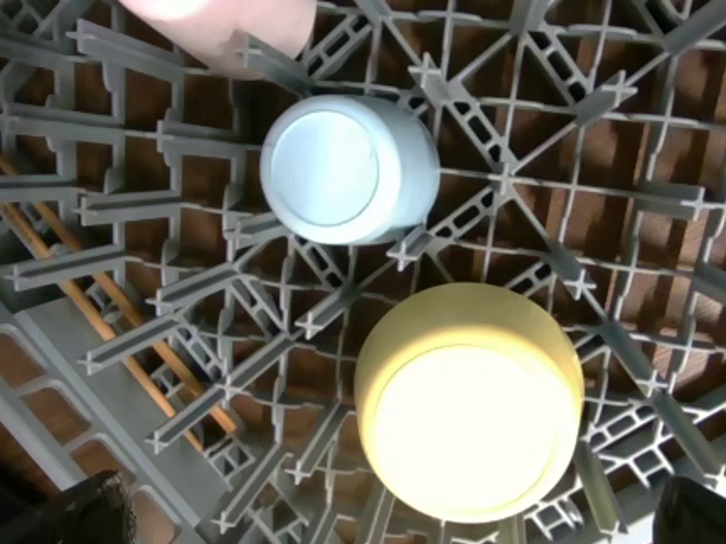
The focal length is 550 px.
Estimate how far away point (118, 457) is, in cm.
31.4
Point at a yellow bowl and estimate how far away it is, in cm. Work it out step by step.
Pixel: (469, 376)
Endpoints: (469, 283), (469, 522)
Size in the image = 522 - 283 = 239 px
True size: about 11.3 cm
Depth = focal length * true size / size in the image = 550 * 11.3 / 239 = 26.0 cm
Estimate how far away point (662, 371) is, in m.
0.312
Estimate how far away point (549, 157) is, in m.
0.294
